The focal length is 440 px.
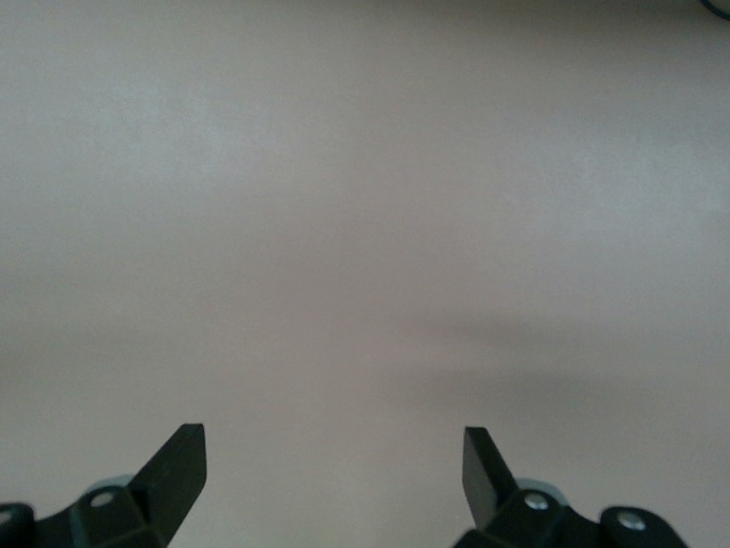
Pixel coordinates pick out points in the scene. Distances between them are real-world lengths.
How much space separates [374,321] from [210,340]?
216 mm

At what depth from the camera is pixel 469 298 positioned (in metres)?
0.576

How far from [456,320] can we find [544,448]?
0.223m

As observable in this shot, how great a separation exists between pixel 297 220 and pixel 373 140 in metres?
0.137

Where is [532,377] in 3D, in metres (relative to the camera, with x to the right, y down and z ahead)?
(0.221, 0.137, 0.593)

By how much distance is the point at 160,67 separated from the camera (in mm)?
526

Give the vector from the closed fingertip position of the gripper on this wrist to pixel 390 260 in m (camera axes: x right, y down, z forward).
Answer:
(0.040, -0.079, 0.403)

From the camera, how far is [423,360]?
1.925ft

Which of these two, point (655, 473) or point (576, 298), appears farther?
point (655, 473)

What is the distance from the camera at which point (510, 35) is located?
0.530 metres

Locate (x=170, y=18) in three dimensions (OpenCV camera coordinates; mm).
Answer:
(-234, -304, 518)

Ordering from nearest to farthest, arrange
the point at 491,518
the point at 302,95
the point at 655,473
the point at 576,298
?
the point at 491,518 < the point at 302,95 < the point at 576,298 < the point at 655,473

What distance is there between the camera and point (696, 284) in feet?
1.903

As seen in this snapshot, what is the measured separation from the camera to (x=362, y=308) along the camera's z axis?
575 mm

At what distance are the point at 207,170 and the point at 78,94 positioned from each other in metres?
0.176

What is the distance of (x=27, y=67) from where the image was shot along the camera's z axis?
522 millimetres

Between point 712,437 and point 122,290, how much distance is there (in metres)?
0.825

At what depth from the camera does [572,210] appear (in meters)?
0.563

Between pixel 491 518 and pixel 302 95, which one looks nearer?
pixel 491 518

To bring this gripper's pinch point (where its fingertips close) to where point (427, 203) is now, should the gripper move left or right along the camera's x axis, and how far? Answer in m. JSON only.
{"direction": "right", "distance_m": 0.085}

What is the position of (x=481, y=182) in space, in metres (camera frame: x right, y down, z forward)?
(0.143, -0.118, 0.555)

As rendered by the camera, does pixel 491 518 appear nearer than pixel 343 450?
Yes

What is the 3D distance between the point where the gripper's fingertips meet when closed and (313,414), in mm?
454

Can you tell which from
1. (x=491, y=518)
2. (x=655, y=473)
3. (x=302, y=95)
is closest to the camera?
(x=491, y=518)

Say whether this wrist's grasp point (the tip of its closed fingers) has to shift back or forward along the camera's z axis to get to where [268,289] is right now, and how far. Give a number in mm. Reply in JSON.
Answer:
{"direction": "forward", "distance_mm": 405}

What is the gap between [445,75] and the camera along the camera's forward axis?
0.535 meters

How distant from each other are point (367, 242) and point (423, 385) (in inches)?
8.08
